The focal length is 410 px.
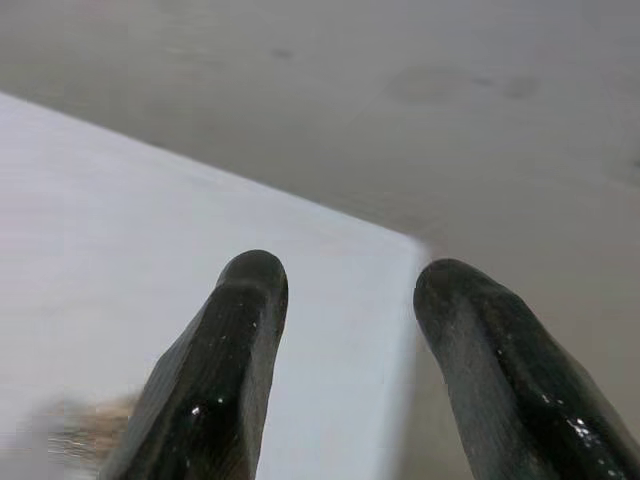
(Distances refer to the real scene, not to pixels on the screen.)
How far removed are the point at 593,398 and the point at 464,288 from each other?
1.13 inches

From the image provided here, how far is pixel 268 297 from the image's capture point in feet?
0.253

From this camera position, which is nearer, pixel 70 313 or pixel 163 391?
pixel 163 391

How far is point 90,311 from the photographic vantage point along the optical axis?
0.228 m

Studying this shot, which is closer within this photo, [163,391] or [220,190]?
[163,391]

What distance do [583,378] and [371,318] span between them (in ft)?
0.742

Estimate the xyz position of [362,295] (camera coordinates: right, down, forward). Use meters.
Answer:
(0.027, 0.044, 0.305)

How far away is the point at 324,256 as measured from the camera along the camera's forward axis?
0.341 metres

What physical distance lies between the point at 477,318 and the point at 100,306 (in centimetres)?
22.7

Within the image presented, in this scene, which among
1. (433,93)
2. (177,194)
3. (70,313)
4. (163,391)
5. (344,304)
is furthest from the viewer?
(433,93)

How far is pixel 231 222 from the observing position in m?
0.351

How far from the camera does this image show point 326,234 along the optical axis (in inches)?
14.77

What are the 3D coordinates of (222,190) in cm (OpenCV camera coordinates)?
(-10.2, -4.6, 39.7)

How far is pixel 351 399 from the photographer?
8.65 inches

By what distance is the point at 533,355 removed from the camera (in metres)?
0.062

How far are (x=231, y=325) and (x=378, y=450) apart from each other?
0.166m

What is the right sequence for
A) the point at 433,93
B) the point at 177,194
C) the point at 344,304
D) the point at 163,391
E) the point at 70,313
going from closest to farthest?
1. the point at 163,391
2. the point at 70,313
3. the point at 344,304
4. the point at 177,194
5. the point at 433,93

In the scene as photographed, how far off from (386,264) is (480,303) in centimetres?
28.4

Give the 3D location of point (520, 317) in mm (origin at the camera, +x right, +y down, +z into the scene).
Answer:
(33, 14, 69)

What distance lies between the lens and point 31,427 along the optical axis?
168 millimetres

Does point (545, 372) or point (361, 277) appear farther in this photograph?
point (361, 277)

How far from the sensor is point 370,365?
9.61 inches
